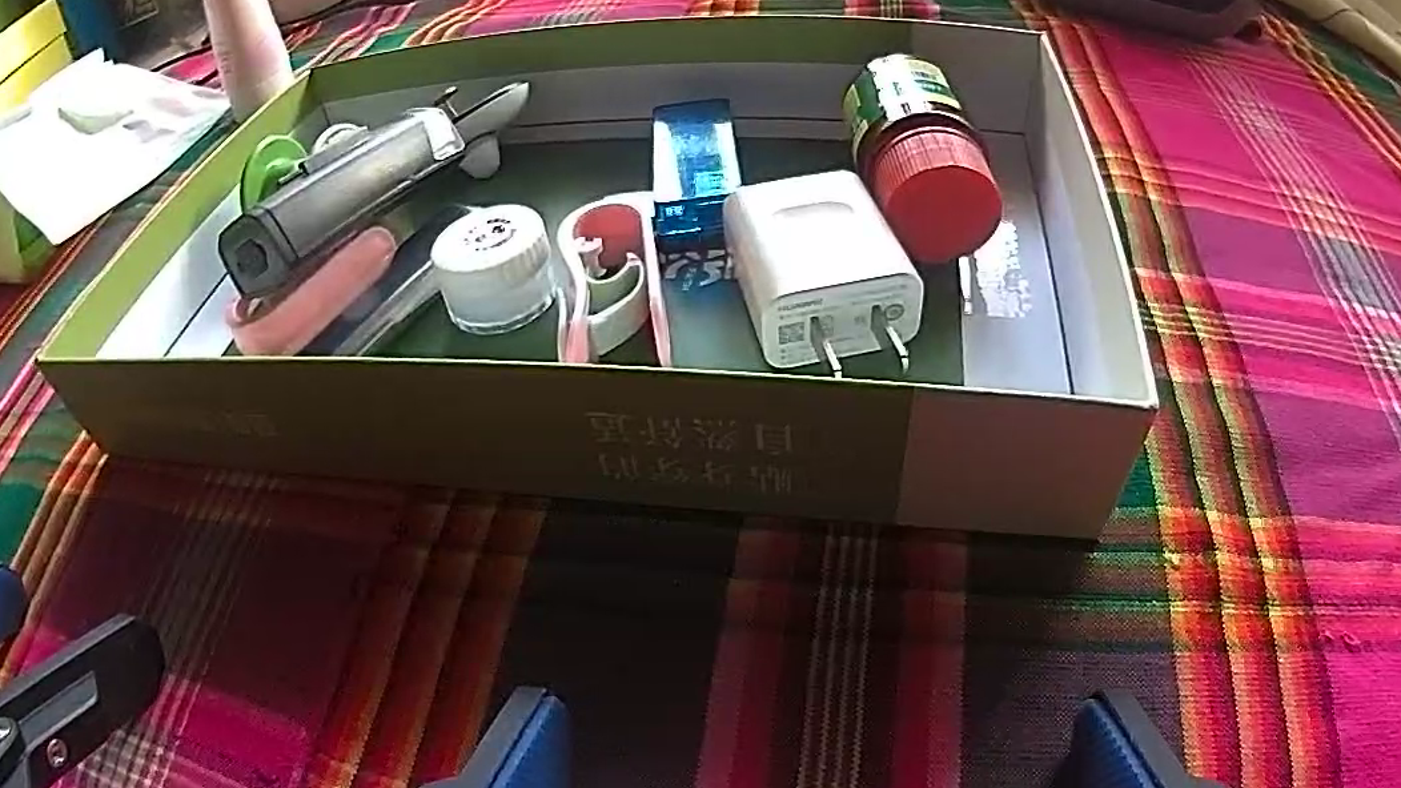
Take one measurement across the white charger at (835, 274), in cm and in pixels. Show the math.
Physical size ≈ 3.4 cm
Endpoints: (740, 288), (912, 264)
Size in the image = √((912 - 740)² + (288 - 264)²) = 174 px
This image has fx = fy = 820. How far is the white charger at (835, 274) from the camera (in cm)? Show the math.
Depth = focal length · physical size / size in the image = 820 · 3.4 / 174 = 16.0 cm
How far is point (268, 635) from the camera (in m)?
0.130
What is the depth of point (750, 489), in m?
0.138
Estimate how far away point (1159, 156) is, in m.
0.228
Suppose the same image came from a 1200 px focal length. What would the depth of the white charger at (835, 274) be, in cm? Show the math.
Depth = focal length · physical size / size in the image = 1200 · 3.4 / 174 = 23.4 cm
